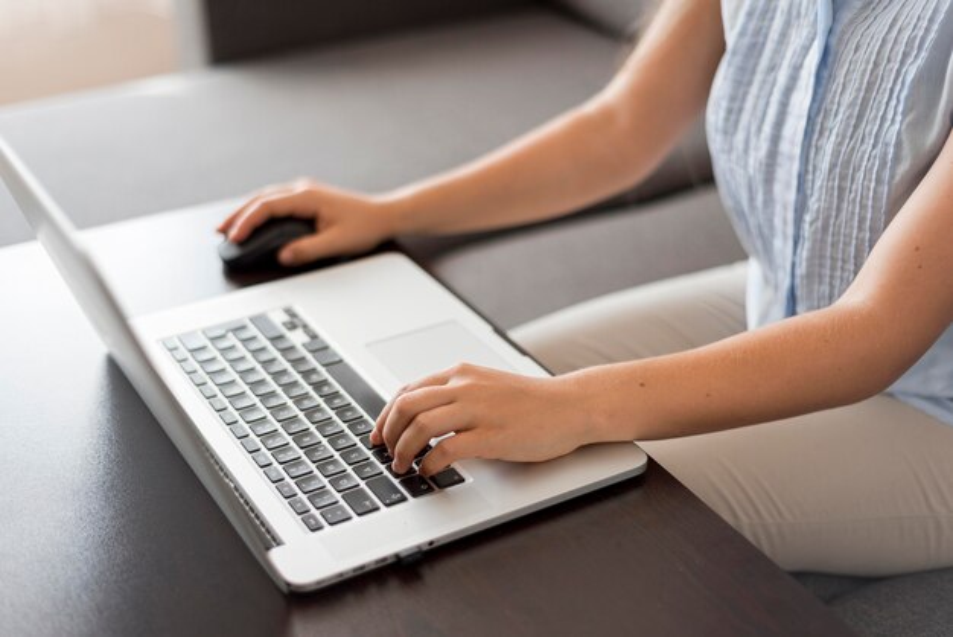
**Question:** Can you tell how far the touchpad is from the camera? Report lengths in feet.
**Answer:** ~5.6 feet.

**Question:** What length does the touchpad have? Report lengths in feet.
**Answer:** ~0.3 feet.

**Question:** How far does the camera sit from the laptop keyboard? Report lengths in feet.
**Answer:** ~5.3 feet.

